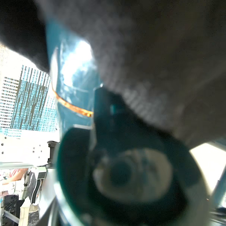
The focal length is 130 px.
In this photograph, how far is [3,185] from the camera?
1.041 metres

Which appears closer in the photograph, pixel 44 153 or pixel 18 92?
pixel 44 153

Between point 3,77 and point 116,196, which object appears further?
point 3,77

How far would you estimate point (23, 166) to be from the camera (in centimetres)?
36.4

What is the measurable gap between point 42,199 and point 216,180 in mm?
907

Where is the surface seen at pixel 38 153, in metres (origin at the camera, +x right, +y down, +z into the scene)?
(-0.236, 0.118, 0.375)

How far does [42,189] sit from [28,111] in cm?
48.6

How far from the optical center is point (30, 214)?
2.793 feet

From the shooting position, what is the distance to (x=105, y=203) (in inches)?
2.21

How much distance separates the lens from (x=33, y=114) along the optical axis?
0.675 metres

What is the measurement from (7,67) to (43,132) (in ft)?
1.249

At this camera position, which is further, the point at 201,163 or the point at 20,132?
the point at 20,132

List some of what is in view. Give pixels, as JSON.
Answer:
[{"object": "black fabric", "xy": [174, 58]}, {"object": "teal barrel", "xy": [76, 88]}]

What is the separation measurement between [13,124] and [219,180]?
0.812m

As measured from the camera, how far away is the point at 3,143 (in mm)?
279

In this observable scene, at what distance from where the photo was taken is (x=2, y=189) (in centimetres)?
103.3

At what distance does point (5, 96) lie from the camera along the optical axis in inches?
22.46

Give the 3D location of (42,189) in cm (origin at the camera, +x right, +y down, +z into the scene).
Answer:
(-45.9, 46.6, 77.7)
